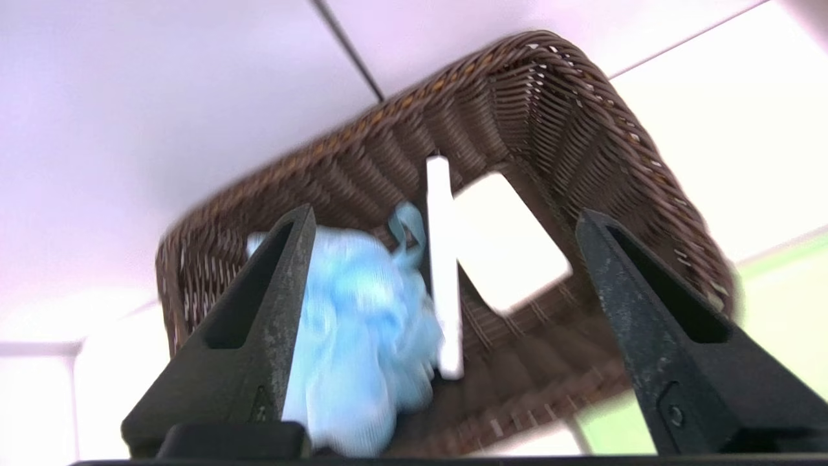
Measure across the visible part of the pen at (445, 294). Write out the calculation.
Real size: about 15.5 cm
Opposite edges: (436, 155), (451, 379)
Apparent size = sqrt((451 - 436)^2 + (379 - 155)^2) = 225 px
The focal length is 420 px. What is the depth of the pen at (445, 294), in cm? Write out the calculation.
Depth = focal length * real size / apparent size = 420 * 15.5 / 225 = 28.9 cm
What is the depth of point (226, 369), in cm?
7.1
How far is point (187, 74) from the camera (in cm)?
20.0
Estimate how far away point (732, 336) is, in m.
0.077
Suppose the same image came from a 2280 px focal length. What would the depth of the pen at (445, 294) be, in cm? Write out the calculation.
Depth = focal length * real size / apparent size = 2280 * 15.5 / 225 = 157.1 cm
